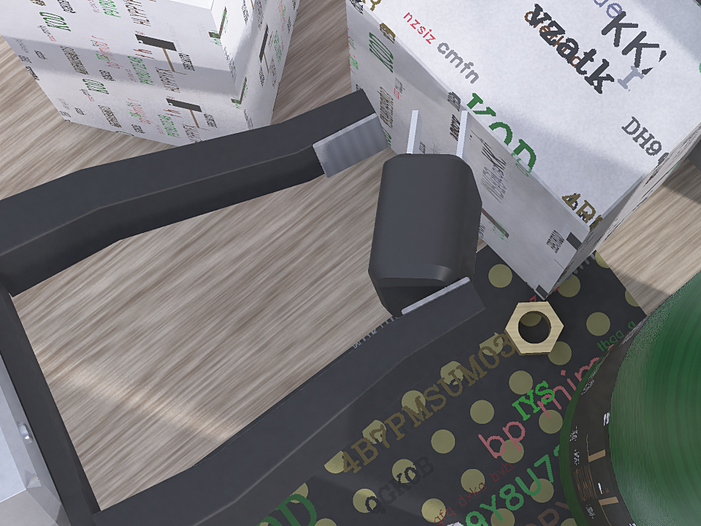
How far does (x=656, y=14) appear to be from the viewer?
0.56 meters

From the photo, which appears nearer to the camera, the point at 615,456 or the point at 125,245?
the point at 615,456

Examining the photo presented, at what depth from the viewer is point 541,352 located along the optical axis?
0.69m

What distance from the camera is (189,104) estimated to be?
2.076ft

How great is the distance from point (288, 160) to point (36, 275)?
0.238 ft

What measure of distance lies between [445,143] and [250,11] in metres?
0.07

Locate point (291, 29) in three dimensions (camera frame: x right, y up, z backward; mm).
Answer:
(-19, 76, -713)

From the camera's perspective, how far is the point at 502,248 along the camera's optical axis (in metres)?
0.69

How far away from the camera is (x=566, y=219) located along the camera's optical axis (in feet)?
1.84

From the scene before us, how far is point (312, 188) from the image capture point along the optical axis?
711 mm

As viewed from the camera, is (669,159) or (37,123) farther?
(37,123)

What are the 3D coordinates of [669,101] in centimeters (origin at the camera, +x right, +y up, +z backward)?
(8.0, 4.1, -55.2)

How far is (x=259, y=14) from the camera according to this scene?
609mm

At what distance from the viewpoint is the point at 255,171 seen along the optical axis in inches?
21.86

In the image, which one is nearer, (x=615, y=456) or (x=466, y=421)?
(x=615, y=456)

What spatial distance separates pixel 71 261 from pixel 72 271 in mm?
141

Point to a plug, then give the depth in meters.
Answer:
[424,222], 0.528 meters

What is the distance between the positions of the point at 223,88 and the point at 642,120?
0.12m
